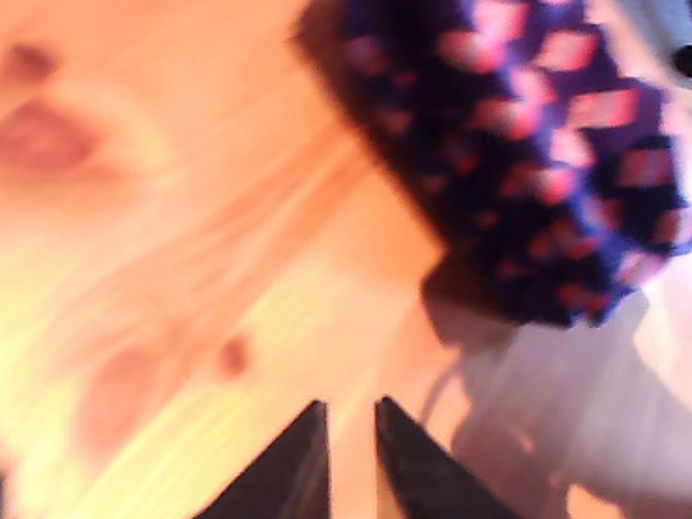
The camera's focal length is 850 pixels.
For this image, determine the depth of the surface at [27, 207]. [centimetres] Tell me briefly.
It's about 24.2 cm away.
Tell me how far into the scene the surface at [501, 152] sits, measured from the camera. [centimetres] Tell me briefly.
It's about 31.3 cm away.
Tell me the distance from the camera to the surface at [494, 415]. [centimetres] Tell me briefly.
33.5 cm.
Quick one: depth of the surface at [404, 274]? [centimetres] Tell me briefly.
Roughly 32.8 cm.
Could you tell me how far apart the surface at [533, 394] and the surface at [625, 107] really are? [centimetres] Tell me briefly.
Around 12.1 cm.
